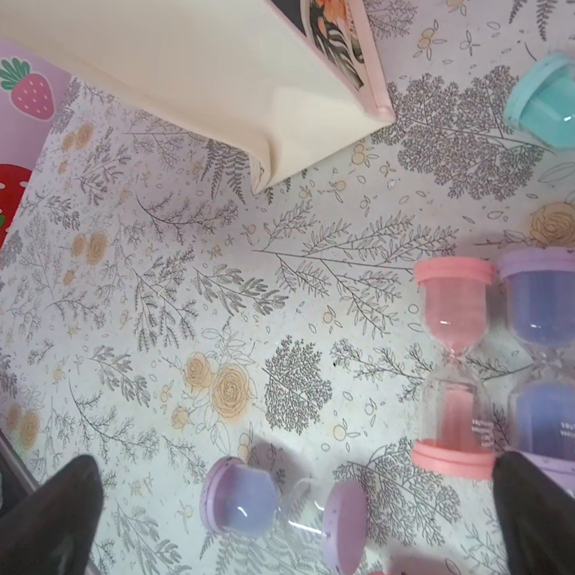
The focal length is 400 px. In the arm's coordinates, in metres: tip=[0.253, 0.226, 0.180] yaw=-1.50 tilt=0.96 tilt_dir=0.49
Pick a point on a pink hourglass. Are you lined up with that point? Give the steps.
Pink hourglass: pixel (449, 451)
Going straight down, the gripper lands at: (428, 451)
Gap right in the image ~ 0.010 m
Gap up in the image ~ 0.000 m
Image right, in the arm's axes = (cos(yaw), sin(yaw)) = (cos(-1.50), sin(-1.50)) = (0.071, -0.997)
Image up, in the arm's axes = (-sin(yaw), cos(yaw)) = (0.997, 0.071)
Move = gap right * image right + gap up * image up = 0.010 * (0.071, -0.997) + 0.000 * (0.997, 0.071) = (0.001, -0.010) m
New position = tip + move = (0.253, 0.226) + (0.001, -0.010) = (0.254, 0.216) m
Distance to move = sqrt(0.001**2 + (-0.010)**2) = 0.010 m
Lined up (within 0.02 m)? 0.010 < 0.02, so yes
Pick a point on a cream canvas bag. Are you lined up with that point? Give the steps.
Cream canvas bag: pixel (200, 6)
Going straight down, the gripper lands at: (428, 451)
Gap right in the image ~ -0.069 m
Gap up in the image ~ 0.208 m
Image right, in the arm's axes = (cos(yaw), sin(yaw)) = (cos(-1.50), sin(-1.50)) = (0.071, -0.997)
Image up, in the arm's axes = (-sin(yaw), cos(yaw)) = (0.997, 0.071)
Move = gap right * image right + gap up * image up = -0.069 * (0.071, -0.997) + 0.208 * (0.997, 0.071) = (0.202, 0.084) m
New position = tip + move = (0.253, 0.226) + (0.202, 0.084) = (0.455, 0.310) m
Distance to move = sqrt(0.202**2 + 0.084**2) = 0.219 m
Lined up (within 0.02 m)? 0.219 >= 0.02, so no
